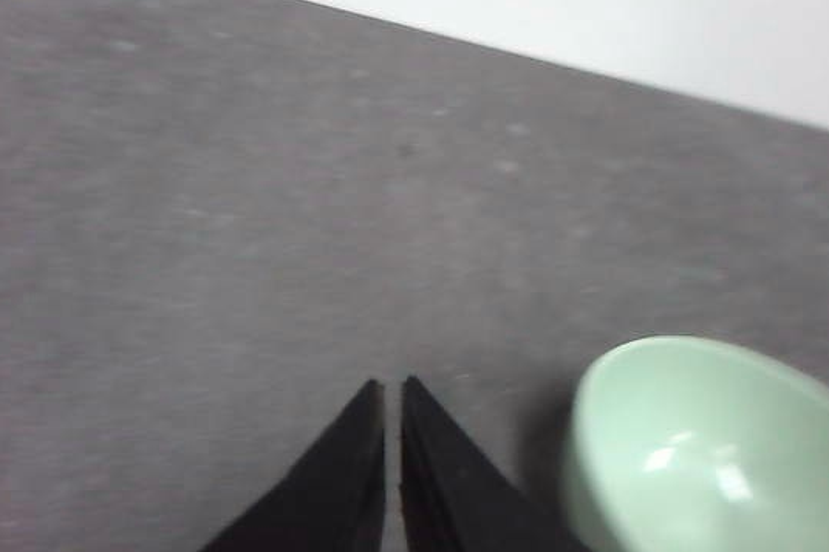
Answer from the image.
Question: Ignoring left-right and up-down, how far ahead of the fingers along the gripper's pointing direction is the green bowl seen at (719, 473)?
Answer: ~5.2 inches

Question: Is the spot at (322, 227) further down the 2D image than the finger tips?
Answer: No

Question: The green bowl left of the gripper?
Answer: No

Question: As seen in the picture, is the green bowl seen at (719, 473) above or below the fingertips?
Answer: Below

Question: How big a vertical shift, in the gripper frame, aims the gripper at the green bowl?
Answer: Down: 4.9 inches

